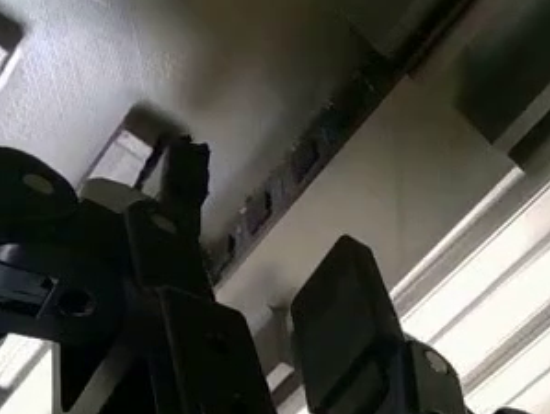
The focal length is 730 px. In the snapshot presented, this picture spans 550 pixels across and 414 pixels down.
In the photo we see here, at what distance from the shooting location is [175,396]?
0.08m

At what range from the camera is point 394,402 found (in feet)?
0.36

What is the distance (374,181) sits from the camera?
19.2 centimetres

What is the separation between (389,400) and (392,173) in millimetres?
89

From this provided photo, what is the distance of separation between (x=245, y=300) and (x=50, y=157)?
66 millimetres

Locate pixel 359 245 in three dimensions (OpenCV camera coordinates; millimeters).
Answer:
(17, 8, 147)

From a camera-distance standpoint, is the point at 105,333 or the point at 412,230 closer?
the point at 105,333

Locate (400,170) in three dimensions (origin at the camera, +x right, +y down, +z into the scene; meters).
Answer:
(0.032, -0.009, 0.191)

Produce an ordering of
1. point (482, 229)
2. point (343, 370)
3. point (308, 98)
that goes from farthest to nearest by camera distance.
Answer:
point (482, 229) > point (308, 98) > point (343, 370)

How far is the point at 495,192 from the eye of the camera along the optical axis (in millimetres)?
206

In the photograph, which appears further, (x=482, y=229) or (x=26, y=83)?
(x=482, y=229)

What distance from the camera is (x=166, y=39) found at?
0.559 feet

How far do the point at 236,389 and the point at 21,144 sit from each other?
0.12m

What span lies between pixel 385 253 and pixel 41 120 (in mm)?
97

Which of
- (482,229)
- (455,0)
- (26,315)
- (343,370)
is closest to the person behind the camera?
(26,315)

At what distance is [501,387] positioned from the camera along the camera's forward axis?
24.0 centimetres

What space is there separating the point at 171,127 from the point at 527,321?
12.7cm

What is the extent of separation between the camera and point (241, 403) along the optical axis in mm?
80

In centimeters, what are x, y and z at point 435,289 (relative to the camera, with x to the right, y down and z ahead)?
(4.8, 2.5, 21.9)

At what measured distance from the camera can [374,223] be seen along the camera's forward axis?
0.648 ft

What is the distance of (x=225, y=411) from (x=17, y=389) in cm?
16.7

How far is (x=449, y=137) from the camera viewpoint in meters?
0.19

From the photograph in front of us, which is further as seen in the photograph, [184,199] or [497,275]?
[497,275]
